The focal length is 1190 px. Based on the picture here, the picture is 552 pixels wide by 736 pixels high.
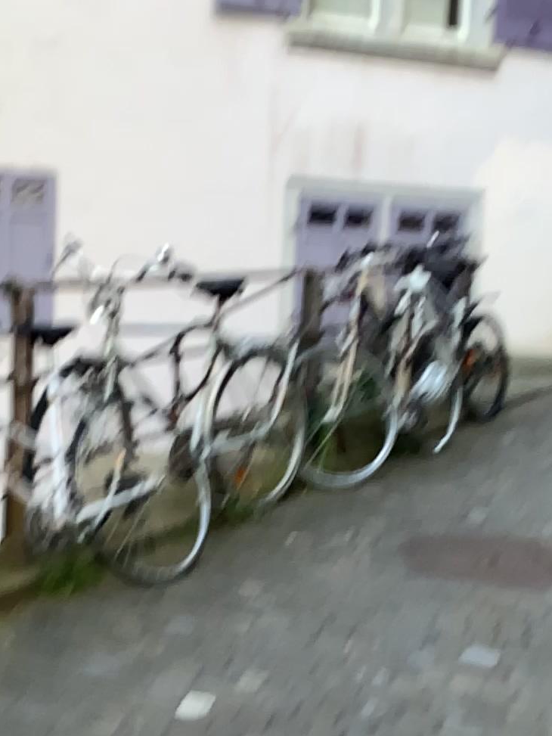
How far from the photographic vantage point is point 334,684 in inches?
125

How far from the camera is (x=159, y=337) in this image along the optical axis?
438 cm

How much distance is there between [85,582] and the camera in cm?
390

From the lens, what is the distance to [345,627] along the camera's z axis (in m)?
3.61

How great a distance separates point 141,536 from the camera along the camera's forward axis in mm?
4353

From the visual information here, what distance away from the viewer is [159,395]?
4250 millimetres

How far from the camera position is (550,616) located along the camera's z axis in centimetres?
379

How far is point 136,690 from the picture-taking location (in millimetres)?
3084
